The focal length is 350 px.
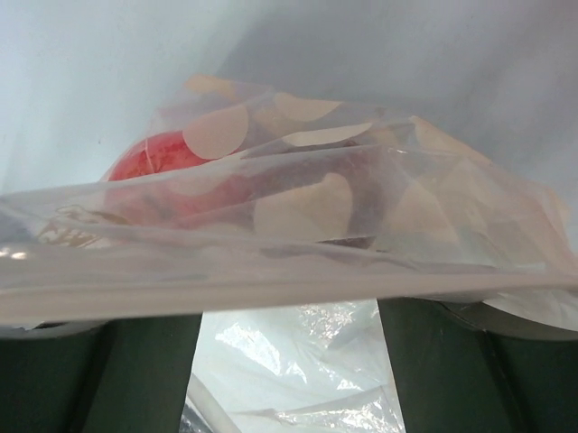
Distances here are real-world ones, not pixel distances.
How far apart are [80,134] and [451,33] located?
25.3 centimetres

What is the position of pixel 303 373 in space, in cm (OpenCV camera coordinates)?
(0.7, 10.5, 23.1)

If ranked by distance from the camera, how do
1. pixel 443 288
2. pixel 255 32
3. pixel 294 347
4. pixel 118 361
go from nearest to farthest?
pixel 118 361, pixel 443 288, pixel 255 32, pixel 294 347

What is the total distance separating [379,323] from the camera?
0.200 meters

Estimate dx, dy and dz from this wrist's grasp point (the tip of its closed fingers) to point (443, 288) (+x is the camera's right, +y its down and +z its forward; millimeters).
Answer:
(45, 4, -48)

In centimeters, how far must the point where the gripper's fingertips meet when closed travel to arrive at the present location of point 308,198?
4.1

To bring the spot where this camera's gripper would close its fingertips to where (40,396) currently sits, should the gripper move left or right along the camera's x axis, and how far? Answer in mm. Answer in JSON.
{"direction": "left", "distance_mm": 40}

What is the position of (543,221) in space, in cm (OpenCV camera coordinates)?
(11.7, 0.3, 16.4)

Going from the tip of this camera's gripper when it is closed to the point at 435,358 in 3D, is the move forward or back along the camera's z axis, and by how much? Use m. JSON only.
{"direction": "back", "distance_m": 0.065}

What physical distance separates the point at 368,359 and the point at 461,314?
0.141 m

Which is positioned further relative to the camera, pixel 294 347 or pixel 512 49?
pixel 294 347

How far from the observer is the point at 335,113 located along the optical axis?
18.9 cm

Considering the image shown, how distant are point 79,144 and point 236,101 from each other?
0.463 ft

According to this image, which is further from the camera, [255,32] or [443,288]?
[255,32]

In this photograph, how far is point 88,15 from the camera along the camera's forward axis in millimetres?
234

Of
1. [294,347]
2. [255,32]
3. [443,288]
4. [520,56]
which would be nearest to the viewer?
[443,288]

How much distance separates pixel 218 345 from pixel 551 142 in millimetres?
233

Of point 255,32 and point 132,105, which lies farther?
point 132,105

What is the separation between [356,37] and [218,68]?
0.082m

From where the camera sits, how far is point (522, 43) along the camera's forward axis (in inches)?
5.97

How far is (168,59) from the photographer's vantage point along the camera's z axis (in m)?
0.219

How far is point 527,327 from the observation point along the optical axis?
72 mm

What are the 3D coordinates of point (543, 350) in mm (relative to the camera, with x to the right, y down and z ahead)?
(35, 19, 48)

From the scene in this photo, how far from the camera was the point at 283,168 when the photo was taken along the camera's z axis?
0.187 m

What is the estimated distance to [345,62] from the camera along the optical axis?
7.13 inches

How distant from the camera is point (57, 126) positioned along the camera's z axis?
0.269m

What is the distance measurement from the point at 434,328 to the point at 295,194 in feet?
0.357
